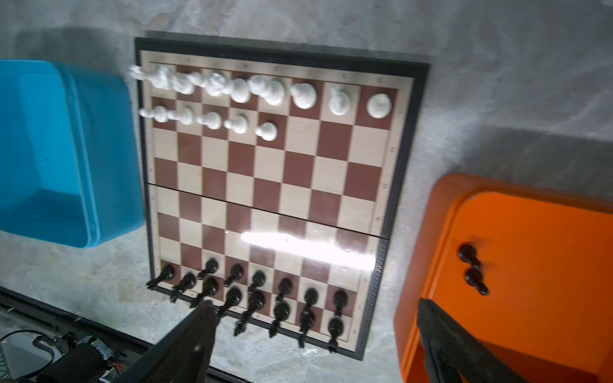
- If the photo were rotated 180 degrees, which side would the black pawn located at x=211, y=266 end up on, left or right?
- right
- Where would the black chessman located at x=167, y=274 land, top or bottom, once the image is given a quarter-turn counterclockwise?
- bottom
